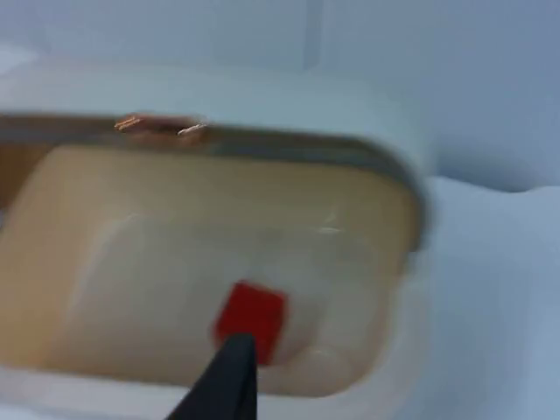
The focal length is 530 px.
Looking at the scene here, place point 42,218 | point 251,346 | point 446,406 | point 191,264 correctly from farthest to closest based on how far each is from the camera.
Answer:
point 191,264, point 42,218, point 446,406, point 251,346

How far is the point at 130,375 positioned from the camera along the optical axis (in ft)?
1.62

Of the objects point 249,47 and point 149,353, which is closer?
point 149,353

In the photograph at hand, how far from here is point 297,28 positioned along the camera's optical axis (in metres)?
0.53

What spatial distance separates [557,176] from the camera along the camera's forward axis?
0.58 meters

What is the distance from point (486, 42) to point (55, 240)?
45.1 cm

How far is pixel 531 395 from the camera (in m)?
0.48

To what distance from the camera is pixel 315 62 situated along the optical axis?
1.827ft

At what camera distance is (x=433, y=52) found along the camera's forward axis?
504mm

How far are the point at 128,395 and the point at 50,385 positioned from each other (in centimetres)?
5.8

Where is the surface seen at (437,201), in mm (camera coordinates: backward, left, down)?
(-617, -183, -27)

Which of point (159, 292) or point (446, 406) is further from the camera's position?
point (159, 292)

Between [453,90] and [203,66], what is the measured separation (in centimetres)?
27.5

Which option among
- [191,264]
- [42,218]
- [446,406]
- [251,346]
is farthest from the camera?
[191,264]

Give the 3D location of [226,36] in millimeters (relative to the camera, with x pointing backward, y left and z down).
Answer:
(-568, 56, -200)

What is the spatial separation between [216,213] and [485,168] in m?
0.30

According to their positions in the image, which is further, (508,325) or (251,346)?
(508,325)

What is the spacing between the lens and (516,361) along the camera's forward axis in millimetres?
497

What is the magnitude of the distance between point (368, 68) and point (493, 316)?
27.5cm

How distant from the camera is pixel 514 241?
57.8 centimetres

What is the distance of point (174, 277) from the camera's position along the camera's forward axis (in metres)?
0.55

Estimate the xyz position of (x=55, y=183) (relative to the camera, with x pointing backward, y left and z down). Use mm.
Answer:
(-511, 212, -40)

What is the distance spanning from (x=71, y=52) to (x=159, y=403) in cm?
49.2
